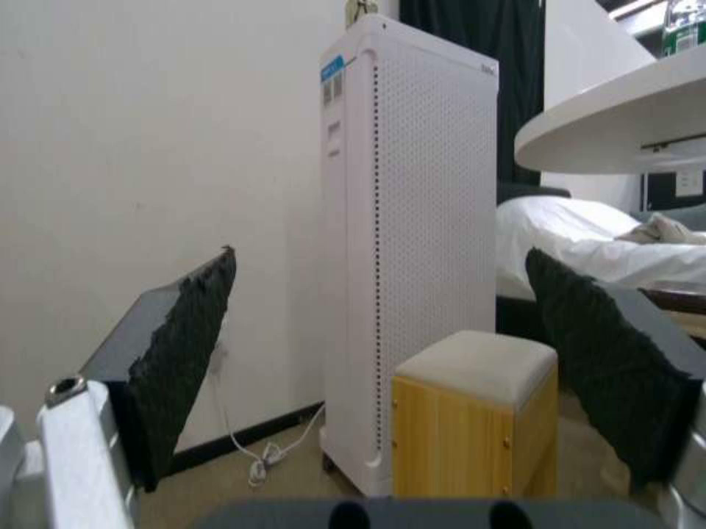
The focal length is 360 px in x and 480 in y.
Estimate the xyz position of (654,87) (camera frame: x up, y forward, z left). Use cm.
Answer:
(13.5, 35.6, -30.1)

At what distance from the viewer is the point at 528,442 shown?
2.046 feet

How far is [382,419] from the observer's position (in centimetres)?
98.8

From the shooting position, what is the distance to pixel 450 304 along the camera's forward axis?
3.634ft

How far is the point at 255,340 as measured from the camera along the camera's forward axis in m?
1.41

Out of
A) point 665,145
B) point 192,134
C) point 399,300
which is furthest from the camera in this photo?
point 192,134

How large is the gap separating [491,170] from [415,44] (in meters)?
0.41

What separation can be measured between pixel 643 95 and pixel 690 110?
86mm

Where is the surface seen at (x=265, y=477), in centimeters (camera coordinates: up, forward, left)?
(-54.3, 121.7, 30.0)

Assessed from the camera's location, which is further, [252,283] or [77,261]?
[252,283]

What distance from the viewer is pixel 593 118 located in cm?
43.4

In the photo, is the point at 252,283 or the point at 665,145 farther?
the point at 252,283

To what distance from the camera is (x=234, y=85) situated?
1331 mm

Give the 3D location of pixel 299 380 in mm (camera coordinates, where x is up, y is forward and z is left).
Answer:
(-367, 1530, 231)

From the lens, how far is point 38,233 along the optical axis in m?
1.01

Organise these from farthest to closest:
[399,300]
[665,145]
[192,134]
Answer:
1. [192,134]
2. [399,300]
3. [665,145]

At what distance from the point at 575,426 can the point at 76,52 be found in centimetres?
197.5

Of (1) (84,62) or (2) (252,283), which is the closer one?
(1) (84,62)

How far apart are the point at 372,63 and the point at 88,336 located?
1033 millimetres

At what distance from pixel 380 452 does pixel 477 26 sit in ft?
5.62

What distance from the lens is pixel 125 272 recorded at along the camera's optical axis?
1.14 metres

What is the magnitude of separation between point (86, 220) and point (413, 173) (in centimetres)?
98.5

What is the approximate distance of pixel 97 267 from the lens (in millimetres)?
1097
